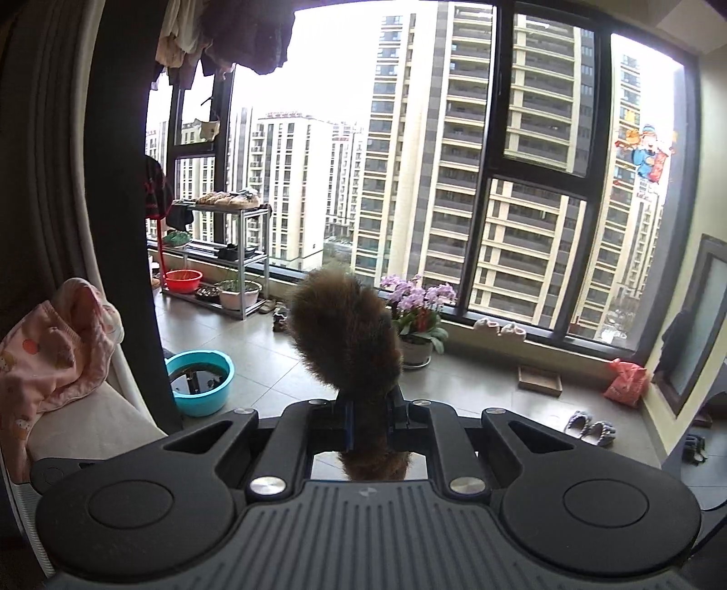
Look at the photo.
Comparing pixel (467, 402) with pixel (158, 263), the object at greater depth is pixel (158, 263).
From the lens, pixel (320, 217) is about 2.3 m away.
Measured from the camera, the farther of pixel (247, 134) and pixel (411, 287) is pixel (247, 134).
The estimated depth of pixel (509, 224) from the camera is 1.9 m.
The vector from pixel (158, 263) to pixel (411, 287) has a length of 2.5 m.
